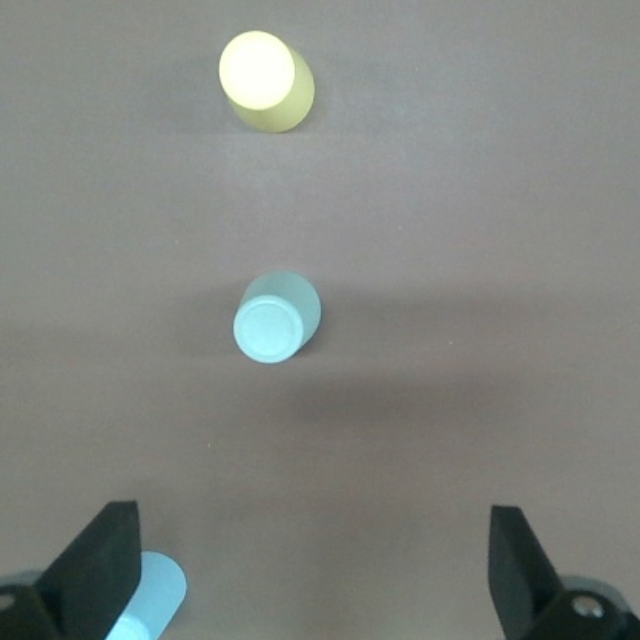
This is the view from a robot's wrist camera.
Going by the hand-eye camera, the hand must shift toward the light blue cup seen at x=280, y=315 up.
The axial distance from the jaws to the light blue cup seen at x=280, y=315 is 31 cm.
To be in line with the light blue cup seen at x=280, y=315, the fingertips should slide 5 cm to the left.
